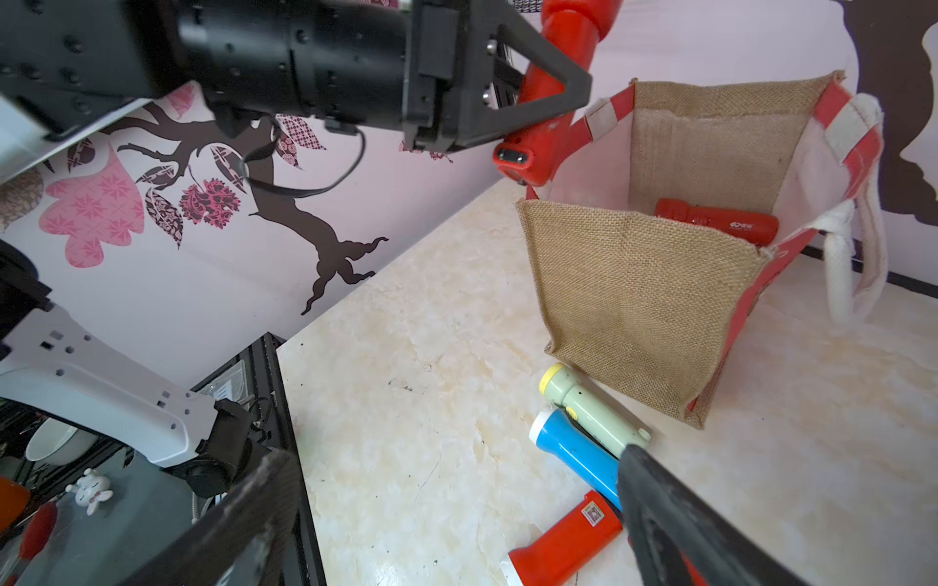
- fingertip move to the small white QR-code sticker: Right by 128 mm, down by 238 mm, forward by 129 mm.
- required lateral move for the pale green plastic flashlight: Right.
- end effector to the pale green plastic flashlight axial: 236 mm.
